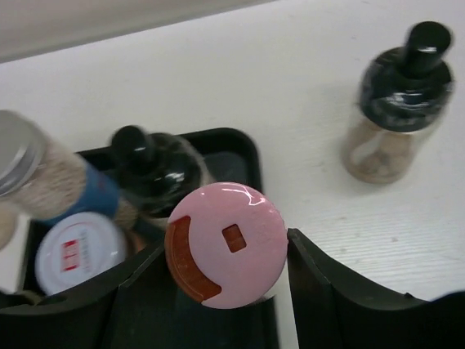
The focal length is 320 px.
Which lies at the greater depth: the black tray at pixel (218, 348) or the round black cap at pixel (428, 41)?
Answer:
the black tray
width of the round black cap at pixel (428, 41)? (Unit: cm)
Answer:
Approximately 2.3 cm.
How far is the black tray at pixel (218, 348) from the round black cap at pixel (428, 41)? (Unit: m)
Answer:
It comes to 0.267 m.
